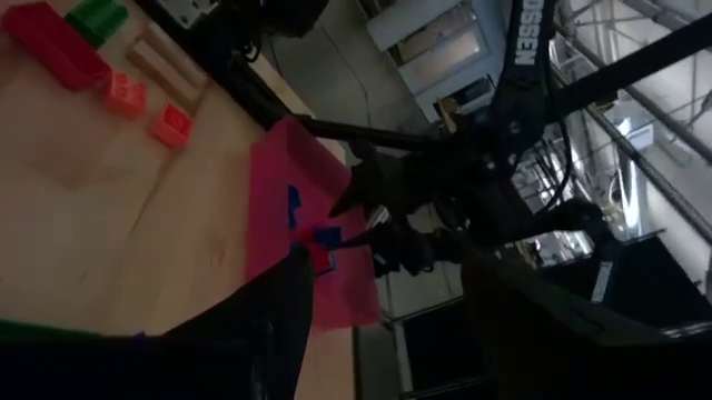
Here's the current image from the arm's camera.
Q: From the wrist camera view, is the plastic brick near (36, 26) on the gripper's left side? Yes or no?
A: Yes.
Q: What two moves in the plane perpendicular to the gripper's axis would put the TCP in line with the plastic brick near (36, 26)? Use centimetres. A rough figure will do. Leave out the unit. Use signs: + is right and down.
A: -26, -9
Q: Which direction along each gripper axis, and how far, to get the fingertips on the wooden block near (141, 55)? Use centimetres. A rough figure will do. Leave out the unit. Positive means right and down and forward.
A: -24, -7, 31
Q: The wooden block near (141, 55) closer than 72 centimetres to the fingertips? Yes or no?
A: Yes.
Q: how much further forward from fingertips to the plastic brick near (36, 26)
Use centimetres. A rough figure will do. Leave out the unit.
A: 21
